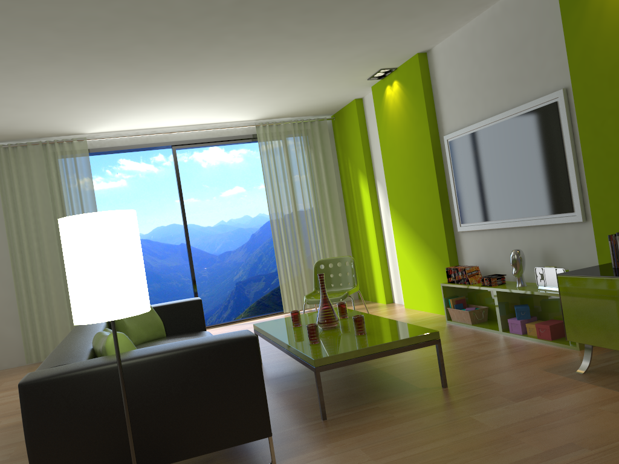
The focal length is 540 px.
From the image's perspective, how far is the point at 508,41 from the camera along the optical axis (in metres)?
4.20

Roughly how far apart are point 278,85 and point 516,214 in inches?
110

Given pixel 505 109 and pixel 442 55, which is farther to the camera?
pixel 442 55

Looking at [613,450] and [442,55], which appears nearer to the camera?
[613,450]

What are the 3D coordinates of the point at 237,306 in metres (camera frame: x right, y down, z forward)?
(-1.77, 1.83, 13.25)

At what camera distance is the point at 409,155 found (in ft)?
18.7

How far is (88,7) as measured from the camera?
10.9ft

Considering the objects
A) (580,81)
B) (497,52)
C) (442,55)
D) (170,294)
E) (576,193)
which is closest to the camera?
(580,81)

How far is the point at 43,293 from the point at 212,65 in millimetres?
3524

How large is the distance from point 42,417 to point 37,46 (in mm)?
2727

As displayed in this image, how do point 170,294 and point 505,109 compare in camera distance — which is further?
point 170,294

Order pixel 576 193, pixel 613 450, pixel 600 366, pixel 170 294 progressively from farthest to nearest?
pixel 170 294, pixel 576 193, pixel 600 366, pixel 613 450

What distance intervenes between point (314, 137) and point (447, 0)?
11.6 ft

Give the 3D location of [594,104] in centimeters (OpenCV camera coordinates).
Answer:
(181, -81, 341)

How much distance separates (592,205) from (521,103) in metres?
1.06

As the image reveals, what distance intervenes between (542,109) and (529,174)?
20.0 inches

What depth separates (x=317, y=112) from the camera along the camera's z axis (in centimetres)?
726

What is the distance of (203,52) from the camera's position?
439cm

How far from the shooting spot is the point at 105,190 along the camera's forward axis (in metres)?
12.4

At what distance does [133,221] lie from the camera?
2.05 metres

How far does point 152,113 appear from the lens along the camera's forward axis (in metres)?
6.01

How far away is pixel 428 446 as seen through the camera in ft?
8.07

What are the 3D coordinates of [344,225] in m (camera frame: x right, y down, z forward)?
(0.50, -0.09, 7.63)
